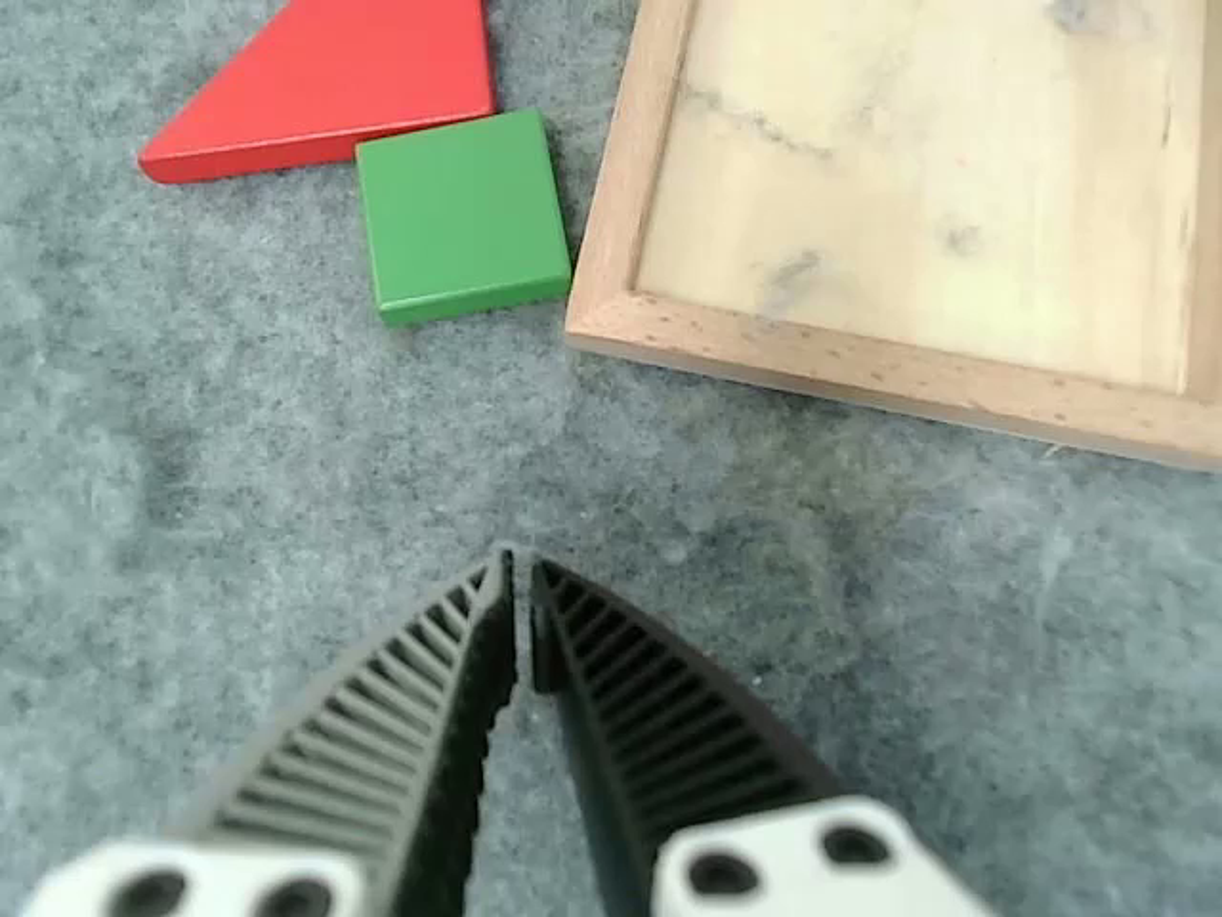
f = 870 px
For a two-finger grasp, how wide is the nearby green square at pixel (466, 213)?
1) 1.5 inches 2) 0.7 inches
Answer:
1) 1.5 inches
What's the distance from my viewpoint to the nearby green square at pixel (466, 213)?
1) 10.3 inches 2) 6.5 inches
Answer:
2) 6.5 inches
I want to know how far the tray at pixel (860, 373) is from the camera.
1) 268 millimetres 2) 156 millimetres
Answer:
2) 156 millimetres
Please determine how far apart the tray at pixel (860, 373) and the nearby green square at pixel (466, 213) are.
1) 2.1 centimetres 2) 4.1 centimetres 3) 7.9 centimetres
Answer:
3) 7.9 centimetres
